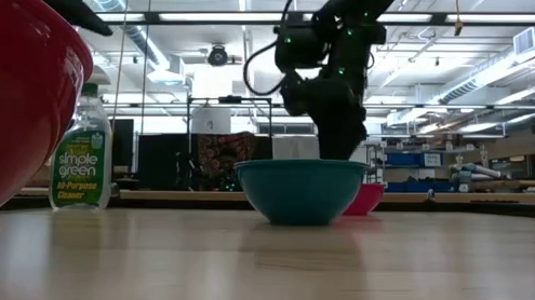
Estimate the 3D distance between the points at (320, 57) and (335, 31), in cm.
4.0
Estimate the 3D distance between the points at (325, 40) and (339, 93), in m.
0.16
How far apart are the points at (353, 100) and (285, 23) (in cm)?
19.4
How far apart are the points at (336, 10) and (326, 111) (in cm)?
15.1
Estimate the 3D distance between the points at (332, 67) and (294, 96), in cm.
6.3
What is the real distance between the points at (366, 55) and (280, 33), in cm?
12.6
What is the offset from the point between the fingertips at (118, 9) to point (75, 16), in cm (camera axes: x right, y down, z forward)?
-4.4, 0.6, 0.4
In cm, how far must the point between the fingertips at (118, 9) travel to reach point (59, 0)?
6.5
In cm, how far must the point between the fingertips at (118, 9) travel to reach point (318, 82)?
22.2
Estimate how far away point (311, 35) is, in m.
0.49
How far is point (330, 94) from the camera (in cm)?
39.5
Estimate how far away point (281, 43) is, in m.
0.51
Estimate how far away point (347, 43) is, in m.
0.47
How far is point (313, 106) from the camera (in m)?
0.51
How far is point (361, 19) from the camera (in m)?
0.50
